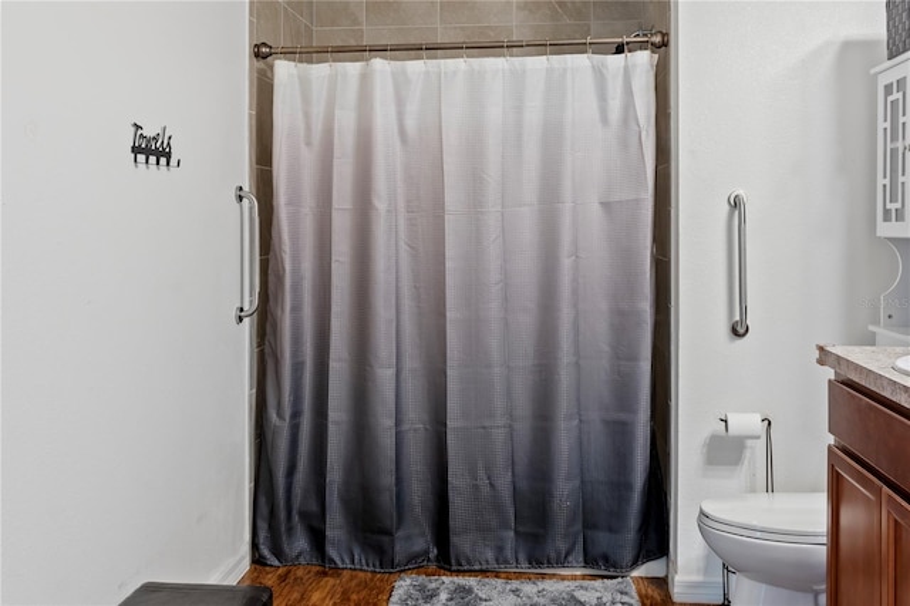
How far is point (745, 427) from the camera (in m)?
2.619
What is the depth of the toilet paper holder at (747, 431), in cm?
271.9
